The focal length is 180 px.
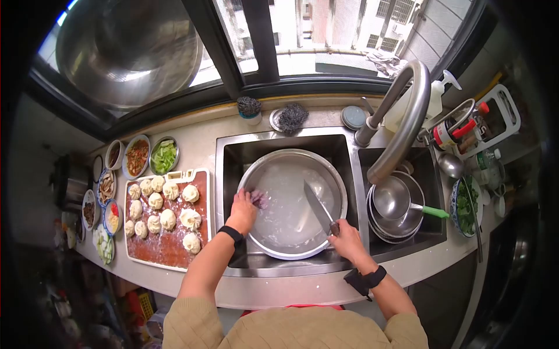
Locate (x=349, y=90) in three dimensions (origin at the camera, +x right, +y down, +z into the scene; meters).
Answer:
(0.206, -0.264, 0.449)

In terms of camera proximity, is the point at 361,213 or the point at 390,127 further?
the point at 390,127

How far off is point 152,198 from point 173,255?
183mm

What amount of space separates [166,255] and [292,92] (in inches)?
24.03

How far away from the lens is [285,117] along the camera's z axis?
0.473m

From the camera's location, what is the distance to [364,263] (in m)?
0.323

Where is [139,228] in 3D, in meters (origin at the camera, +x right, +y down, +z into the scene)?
(-0.440, 0.151, 0.423)

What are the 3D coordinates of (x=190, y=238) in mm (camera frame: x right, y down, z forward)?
(-231, 151, 409)

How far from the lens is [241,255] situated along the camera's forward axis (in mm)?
546

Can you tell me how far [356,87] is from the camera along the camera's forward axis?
0.437 metres

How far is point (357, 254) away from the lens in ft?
1.109

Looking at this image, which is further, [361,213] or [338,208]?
[338,208]

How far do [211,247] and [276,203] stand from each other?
12.72 inches

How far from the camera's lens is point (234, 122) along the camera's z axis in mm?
522

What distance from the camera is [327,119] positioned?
0.502m

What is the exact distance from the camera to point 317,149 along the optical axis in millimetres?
617

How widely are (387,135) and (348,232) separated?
0.371 m

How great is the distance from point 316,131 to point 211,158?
32.8 centimetres

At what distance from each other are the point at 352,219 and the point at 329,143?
0.892ft

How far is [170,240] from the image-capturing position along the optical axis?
0.439m
